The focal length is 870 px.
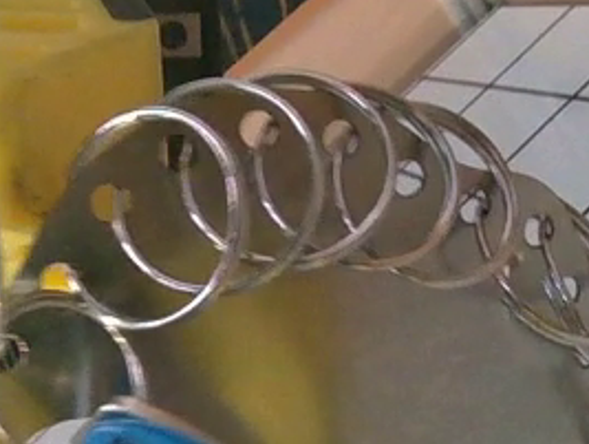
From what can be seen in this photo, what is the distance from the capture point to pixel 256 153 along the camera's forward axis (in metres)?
0.107

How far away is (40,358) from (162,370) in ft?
0.047

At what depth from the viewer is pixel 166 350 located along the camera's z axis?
10.3 centimetres

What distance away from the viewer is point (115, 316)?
0.324 ft

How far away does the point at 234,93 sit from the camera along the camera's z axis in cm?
10.5

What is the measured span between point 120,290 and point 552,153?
518 millimetres

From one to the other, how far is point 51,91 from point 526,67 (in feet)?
2.100

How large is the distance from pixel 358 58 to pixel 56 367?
2.496 ft

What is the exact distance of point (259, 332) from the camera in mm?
109

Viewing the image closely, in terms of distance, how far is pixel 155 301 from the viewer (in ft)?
0.334

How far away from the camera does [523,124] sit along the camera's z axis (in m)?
0.629

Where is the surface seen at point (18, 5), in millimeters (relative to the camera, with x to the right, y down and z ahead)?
(-38, -30, 120)

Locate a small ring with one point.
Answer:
(54, 374)

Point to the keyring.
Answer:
(506, 226)

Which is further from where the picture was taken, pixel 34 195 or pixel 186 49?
pixel 186 49

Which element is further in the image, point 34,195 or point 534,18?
point 534,18

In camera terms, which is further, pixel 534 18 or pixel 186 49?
pixel 534 18

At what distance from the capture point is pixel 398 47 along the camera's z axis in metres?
0.850

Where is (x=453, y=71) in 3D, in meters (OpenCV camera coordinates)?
(0.136, -0.129, 0.765)
